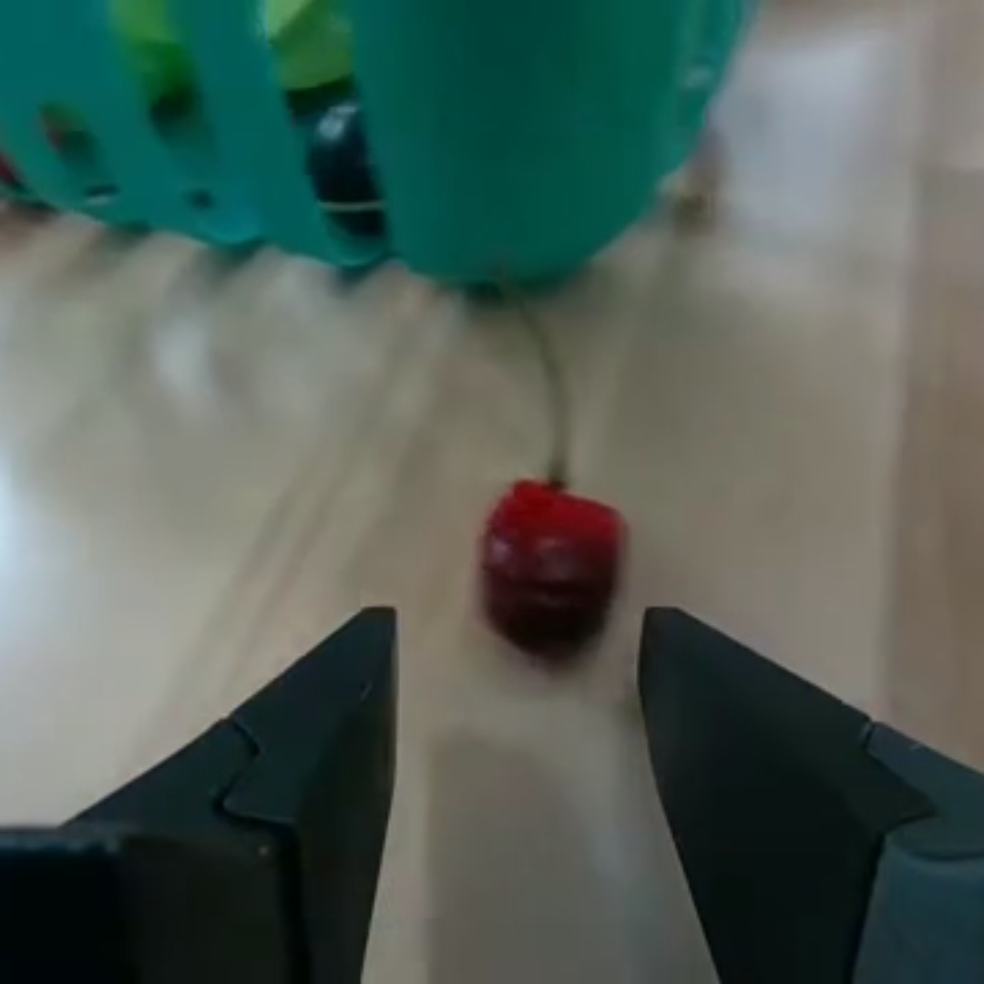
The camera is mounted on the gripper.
Prompt: The direction from the small red cherry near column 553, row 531 to the teal basket near column 537, row 97 in the image: down or up? Format: JSON
Response: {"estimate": "up"}

Prompt: Is the small red cherry under 0.007 meters across? Format: JSON
Response: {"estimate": false}

